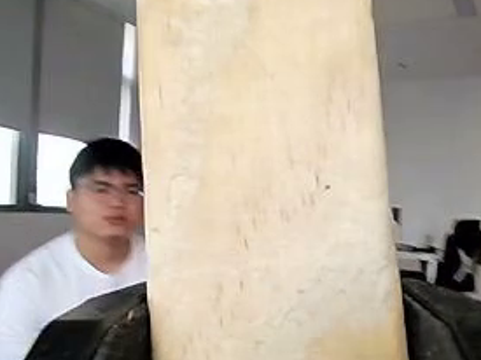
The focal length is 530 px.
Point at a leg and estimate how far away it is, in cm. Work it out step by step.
Pixel: (263, 67)
Endpoints: (147, 230), (388, 221)
Size in the image = √((388 − 147)² + (230 − 221)²) = 241 px
Real size ≈ 3.6 cm
Distance = focal length × real size / size in the image = 530 × 3.6 / 241 = 7.9 cm
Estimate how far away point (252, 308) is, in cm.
7.8
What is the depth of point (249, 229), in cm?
7.9
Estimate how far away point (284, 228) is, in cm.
7.9
